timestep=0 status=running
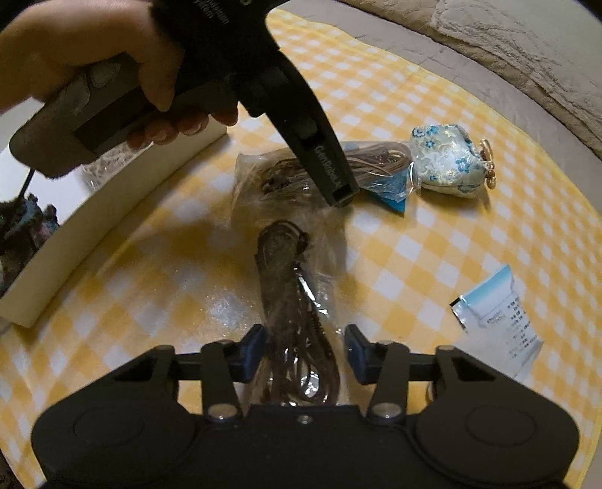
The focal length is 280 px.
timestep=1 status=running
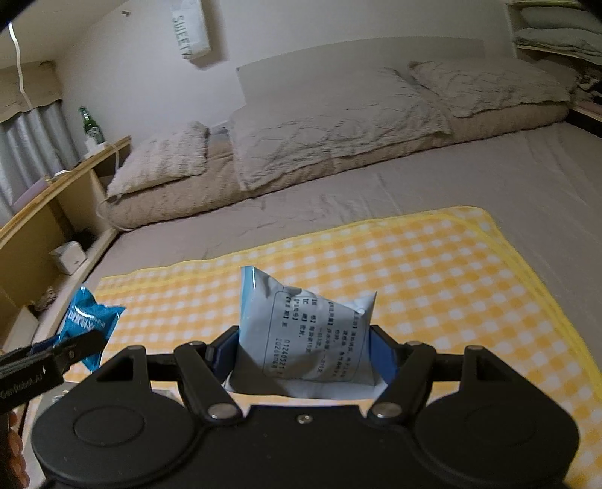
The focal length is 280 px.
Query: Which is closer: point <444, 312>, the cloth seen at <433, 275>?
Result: Point <444, 312>.
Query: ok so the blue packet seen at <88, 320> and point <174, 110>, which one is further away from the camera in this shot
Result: Point <174, 110>.
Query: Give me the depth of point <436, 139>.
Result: 76.1 centimetres.
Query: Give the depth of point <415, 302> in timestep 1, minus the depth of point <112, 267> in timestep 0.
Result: 20.6 centimetres.
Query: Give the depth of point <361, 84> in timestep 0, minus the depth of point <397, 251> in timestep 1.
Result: -15.9 centimetres.
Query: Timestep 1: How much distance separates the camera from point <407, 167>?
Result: 72.4 centimetres.
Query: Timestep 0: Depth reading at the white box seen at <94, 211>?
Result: 15.8 centimetres.
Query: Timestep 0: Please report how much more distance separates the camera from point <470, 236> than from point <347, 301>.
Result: 3.7 centimetres.
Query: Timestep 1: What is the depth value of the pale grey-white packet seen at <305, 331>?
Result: 11.7 centimetres.
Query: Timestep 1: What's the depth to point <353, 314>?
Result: 12.3 centimetres.
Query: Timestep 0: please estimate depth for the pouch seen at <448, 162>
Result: 21.5 centimetres.
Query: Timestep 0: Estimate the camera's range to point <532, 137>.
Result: 33.3 centimetres.
